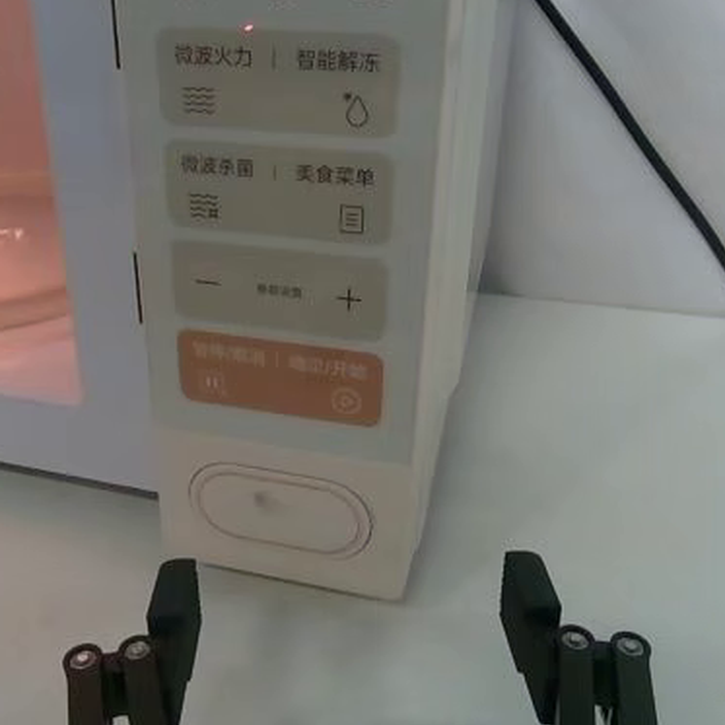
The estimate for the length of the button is 2.2 inches.
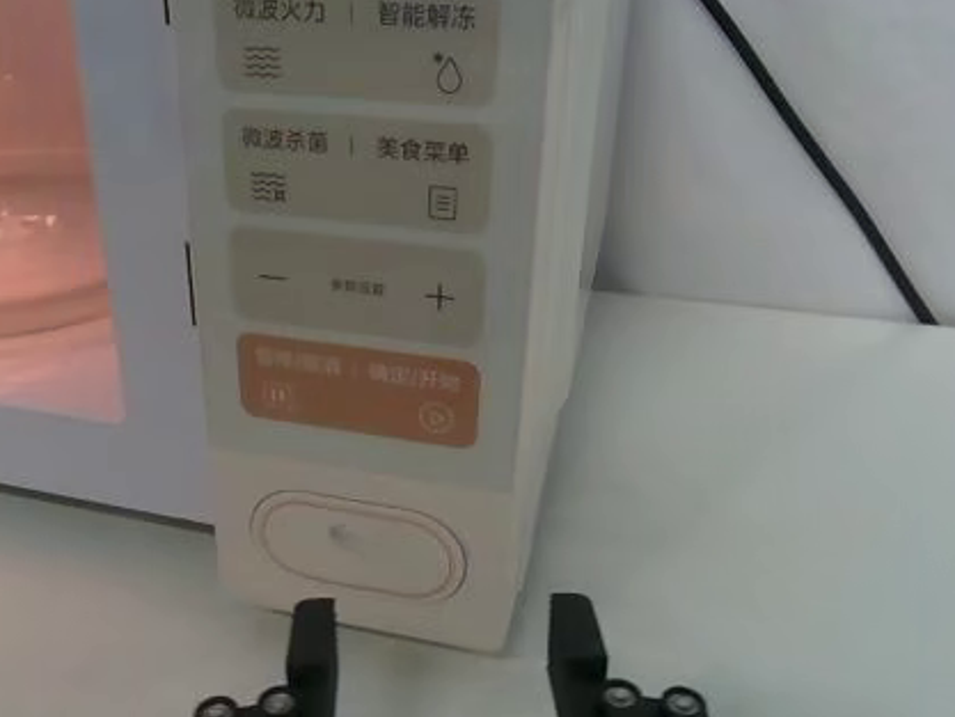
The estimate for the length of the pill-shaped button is 2.3 inches.
